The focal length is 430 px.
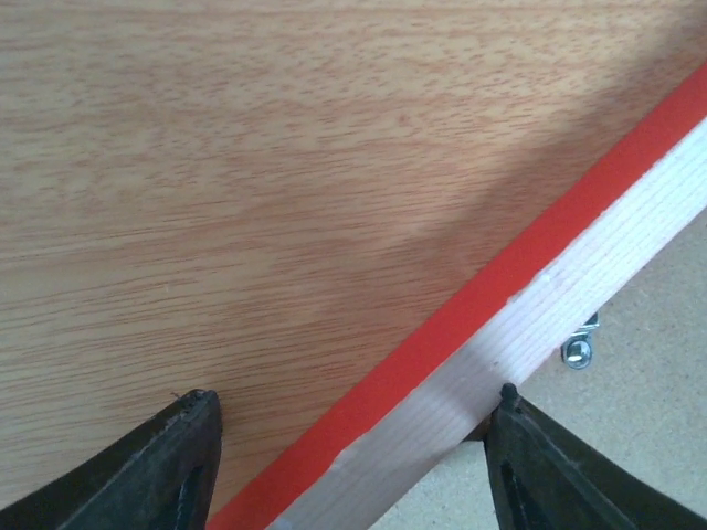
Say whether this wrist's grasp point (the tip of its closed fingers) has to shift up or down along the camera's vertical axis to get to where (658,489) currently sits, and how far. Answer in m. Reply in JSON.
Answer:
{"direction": "down", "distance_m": 0.031}

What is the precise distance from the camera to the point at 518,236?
0.347ft

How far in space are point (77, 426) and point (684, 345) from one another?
15.3 cm

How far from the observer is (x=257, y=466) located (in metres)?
0.10

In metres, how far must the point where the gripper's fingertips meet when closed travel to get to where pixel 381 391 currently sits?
0.009

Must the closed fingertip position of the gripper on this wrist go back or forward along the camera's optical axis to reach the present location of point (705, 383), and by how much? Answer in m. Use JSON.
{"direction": "forward", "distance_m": 0.024}

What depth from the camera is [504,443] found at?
8.9cm

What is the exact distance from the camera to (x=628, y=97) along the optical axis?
10.8cm

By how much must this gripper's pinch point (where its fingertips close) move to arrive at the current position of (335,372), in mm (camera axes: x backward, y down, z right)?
(-7, -8, -4)

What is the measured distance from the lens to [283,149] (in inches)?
3.67

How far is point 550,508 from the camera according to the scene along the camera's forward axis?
0.07 metres

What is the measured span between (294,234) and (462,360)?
0.146 feet

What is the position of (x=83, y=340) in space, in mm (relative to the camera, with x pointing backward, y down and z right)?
(-91, 17, -56)

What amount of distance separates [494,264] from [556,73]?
1.90 inches

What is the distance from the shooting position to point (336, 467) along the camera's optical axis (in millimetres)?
84

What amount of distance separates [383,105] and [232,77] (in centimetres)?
3.3

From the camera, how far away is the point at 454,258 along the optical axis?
104 mm

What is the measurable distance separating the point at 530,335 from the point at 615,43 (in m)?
0.08

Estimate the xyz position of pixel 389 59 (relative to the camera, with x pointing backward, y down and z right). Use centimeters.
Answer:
(-9.5, -4.5, 0.9)

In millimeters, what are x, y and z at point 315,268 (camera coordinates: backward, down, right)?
(-98, 2, -8)

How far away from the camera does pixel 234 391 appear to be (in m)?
0.10

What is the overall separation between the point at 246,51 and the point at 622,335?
0.12 metres
